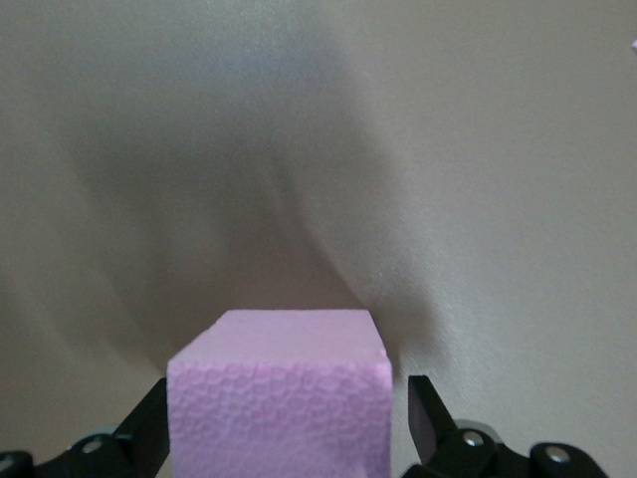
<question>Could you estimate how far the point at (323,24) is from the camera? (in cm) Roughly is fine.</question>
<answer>16 cm.</answer>
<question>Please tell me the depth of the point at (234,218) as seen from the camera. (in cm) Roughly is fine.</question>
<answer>16 cm.</answer>
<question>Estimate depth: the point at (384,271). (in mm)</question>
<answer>161 mm.</answer>
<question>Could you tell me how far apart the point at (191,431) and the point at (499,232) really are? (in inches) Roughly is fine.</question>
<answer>5 in.</answer>
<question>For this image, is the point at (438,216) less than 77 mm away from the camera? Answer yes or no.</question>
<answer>No.</answer>
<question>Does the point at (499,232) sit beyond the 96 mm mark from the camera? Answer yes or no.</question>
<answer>Yes.</answer>
